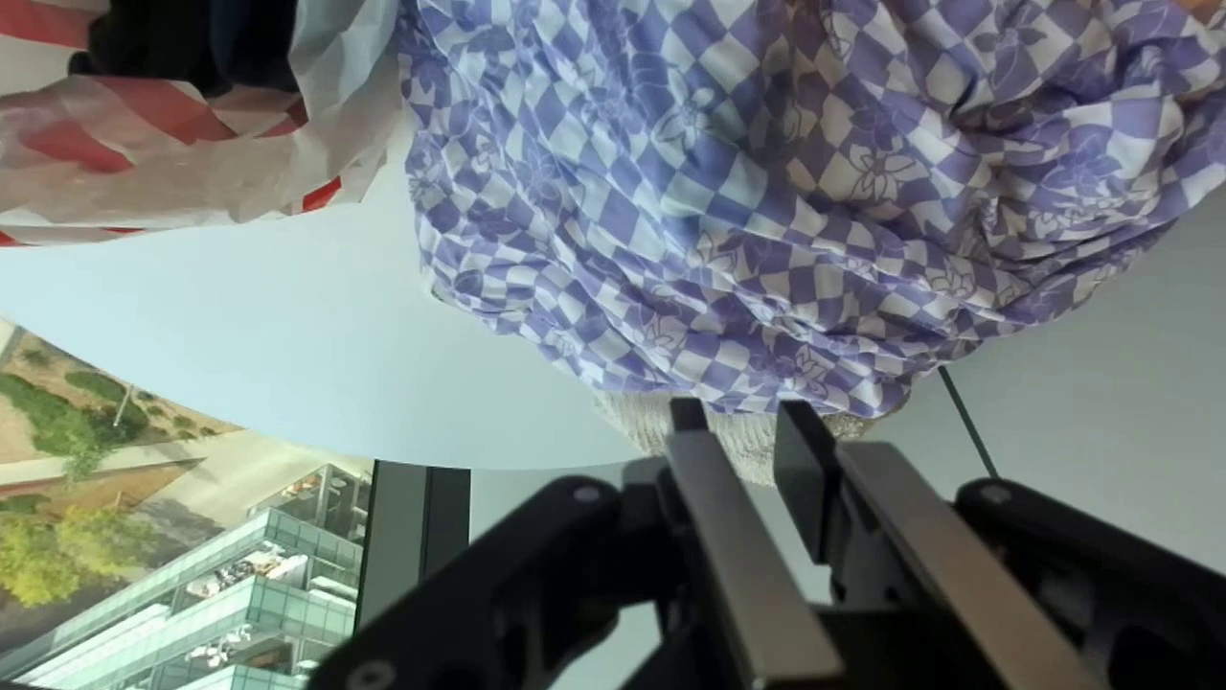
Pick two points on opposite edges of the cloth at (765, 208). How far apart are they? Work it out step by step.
Real size: about 32.2 cm
Edges: (418, 208), (1188, 208)
Size in the image = 1188 - 418 = 770 px
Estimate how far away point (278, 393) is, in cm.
71.1
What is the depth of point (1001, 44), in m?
0.232
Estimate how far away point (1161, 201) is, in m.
0.263
